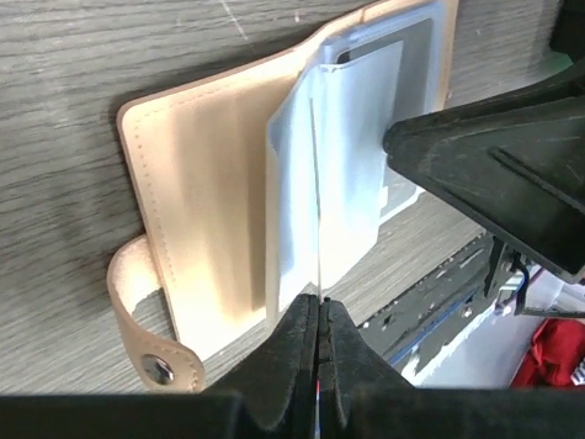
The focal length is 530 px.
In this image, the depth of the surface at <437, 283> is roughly 0.38 m.
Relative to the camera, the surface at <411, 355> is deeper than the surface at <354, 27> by 0.20 m.
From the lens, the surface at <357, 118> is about 0.21 m away.
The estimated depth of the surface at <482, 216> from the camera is 0.19 m.
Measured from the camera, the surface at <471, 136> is 0.18 m away.
